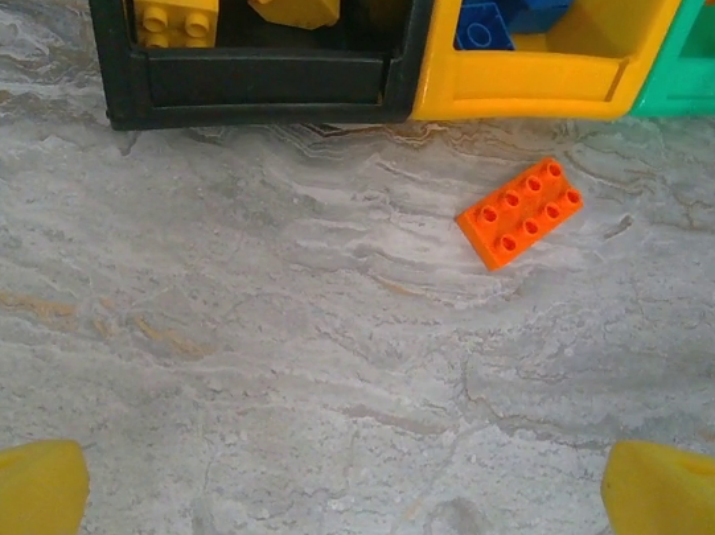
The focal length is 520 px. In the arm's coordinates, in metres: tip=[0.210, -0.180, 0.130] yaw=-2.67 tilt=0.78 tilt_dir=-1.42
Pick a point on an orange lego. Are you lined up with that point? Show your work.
Orange lego: at (534, 202)
Where the gripper would land if lowered straight down: (254, 446)
Offset right in the image ≈ 0.129 m
Offset up in the image ≈ 0.113 m
Image right, in the arm's axes = (cos(yaw), sin(yaw)) = (cos(-2.67), sin(-2.67)) = (-0.891, -0.454)
Image up, in the arm's axes = (-sin(yaw), cos(yaw)) = (0.454, -0.891)
Move = offset right × image right + offset up × image up = 0.129 × (-0.891, -0.454) + 0.113 × (0.454, -0.891) = (-0.064, -0.159) m
New position = tip + move = (0.210, -0.180) + (-0.064, -0.159) = (0.146, -0.339) m
Distance to move = √((-0.064)² + (-0.159)²) = 0.171 m
Lined up (within 0.02 m)? 0.171 ≥ 0.02, so no
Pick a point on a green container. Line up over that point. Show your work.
Green container: at (702, 75)
Where the gripper would land if lowered straight down: (254, 446)
Offset right in the image ≈ 0.210 m
Offset up in the image ≈ 0.177 m
Image right, in the arm's axes = (cos(yaw), sin(yaw)) = (cos(-2.67), sin(-2.67)) = (-0.891, -0.454)
Image up, in the arm's axes = (-sin(yaw), cos(yaw)) = (0.454, -0.891)
Move = offset right × image right + offset up × image up = 0.210 × (-0.891, -0.454) + 0.177 × (0.454, -0.891) = (-0.107, -0.253) m
New position = tip + move = (0.210, -0.180) + (-0.107, -0.253) = (0.103, -0.433) m
Distance to move = √((-0.107)² + (-0.253)²) = 0.275 m
Already lined up (within 0.02 m)? 0.275 ≥ 0.02, so no
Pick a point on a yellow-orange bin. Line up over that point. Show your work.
Yellow-orange bin: at (584, 69)
Where the gripper would land if lowered straight down: (254, 446)
Offset right in the image ≈ 0.137 m
Offset up in the image ≈ 0.166 m
Image right, in the arm's axes = (cos(yaw), sin(yaw)) = (cos(-2.67), sin(-2.67)) = (-0.891, -0.454)
Image up, in the arm's axes = (-sin(yaw), cos(yaw)) = (0.454, -0.891)
Move = offset right × image right + offset up × image up = 0.137 × (-0.891, -0.454) + 0.166 × (0.454, -0.891) = (-0.047, -0.210) m
New position = tip + move = (0.210, -0.180) + (-0.047, -0.210) = (0.163, -0.390) m
Distance to move = √((-0.047)² + (-0.210)²) = 0.215 m
Already lined up (within 0.02 m)? 0.215 ≥ 0.02, so no
